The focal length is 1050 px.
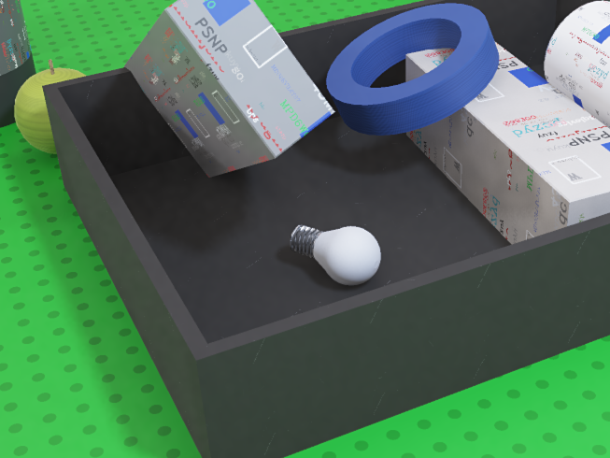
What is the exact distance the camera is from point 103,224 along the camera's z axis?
0.593 meters

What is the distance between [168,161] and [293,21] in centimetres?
25.7

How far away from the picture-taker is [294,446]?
1.632ft

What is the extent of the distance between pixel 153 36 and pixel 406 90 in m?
0.158

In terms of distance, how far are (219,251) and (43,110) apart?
0.575ft

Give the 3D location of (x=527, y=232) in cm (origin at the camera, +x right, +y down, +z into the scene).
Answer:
(12.8, 0.2, 60.1)

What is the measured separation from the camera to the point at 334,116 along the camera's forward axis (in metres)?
0.772

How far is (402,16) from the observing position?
714mm

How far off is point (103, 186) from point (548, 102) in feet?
0.896

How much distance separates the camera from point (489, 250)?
2.044ft

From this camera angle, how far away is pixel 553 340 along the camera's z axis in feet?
1.768

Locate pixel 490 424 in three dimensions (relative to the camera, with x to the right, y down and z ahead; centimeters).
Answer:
(9.0, 9.5, 50.7)

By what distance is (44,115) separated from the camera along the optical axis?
718mm

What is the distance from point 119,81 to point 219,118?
0.449 ft

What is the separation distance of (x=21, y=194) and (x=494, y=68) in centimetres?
32.3

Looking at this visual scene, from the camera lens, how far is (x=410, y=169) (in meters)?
0.705

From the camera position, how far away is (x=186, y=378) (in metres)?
0.480

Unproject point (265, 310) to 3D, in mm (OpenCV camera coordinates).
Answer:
(-22, 46, 587)
